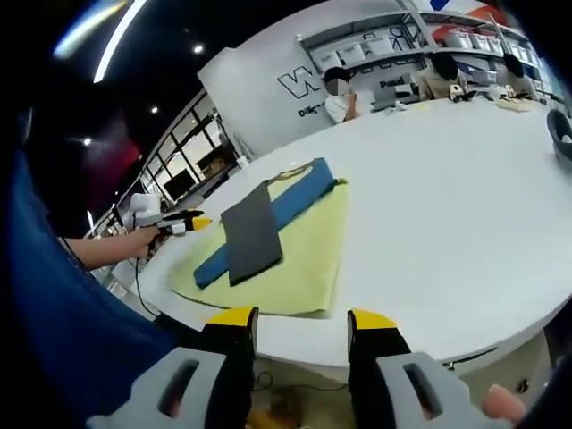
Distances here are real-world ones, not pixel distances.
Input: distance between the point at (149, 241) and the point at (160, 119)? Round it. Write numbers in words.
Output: Four hundred forty-five centimetres.
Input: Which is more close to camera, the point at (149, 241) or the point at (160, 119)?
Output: The point at (149, 241).
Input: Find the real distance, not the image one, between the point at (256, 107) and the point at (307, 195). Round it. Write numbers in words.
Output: Two hundred ninety centimetres.
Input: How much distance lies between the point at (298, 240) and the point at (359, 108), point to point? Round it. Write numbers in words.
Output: One hundred eighty-three centimetres.
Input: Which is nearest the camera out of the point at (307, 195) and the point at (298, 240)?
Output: The point at (298, 240).
